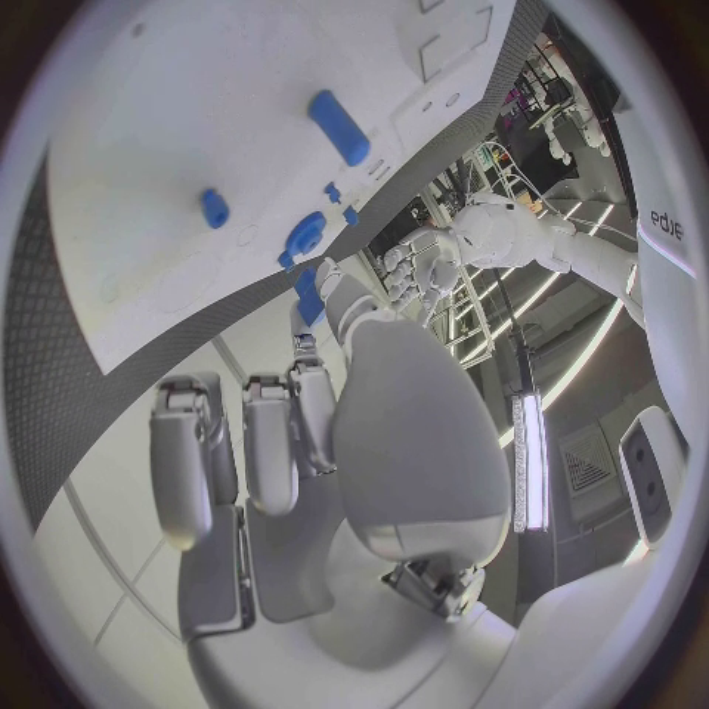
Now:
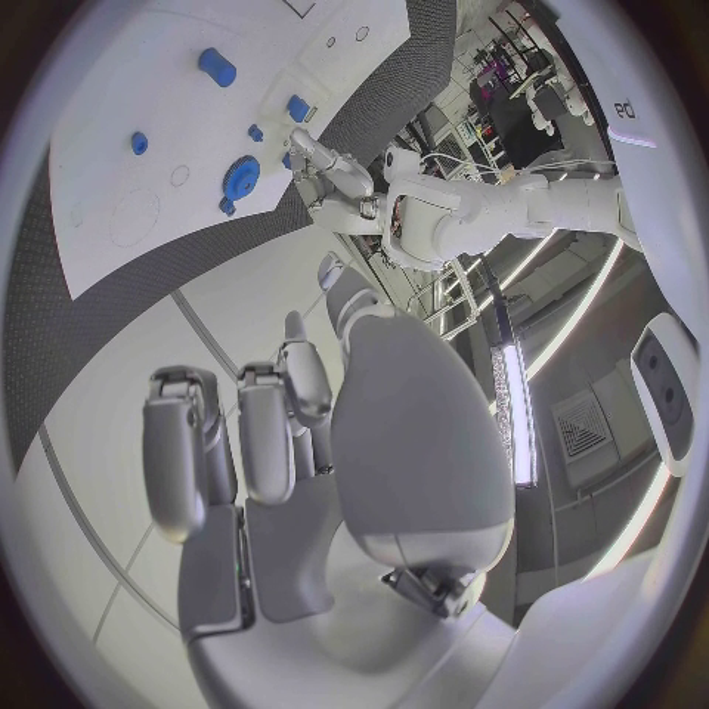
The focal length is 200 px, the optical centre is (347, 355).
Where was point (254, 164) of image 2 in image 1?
[322, 221]
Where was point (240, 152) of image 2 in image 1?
[311, 209]
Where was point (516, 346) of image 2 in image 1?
[535, 396]
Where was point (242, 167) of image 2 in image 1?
[311, 225]
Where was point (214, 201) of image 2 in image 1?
[274, 256]
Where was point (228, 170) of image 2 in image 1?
[295, 227]
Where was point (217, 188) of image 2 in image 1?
[281, 244]
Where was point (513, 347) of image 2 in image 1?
[532, 397]
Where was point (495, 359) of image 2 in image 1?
[516, 408]
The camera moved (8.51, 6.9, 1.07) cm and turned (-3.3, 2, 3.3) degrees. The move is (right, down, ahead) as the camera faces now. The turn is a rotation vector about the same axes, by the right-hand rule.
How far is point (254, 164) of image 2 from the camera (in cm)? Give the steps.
Same point in image 1: (322, 221)
Lens distortion: too large to triangulate
Depth ≈ 22.0 cm
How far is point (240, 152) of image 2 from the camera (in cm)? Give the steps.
Same point in image 1: (311, 209)
Lens distortion: too large to triangulate
Depth ≈ 19.2 cm
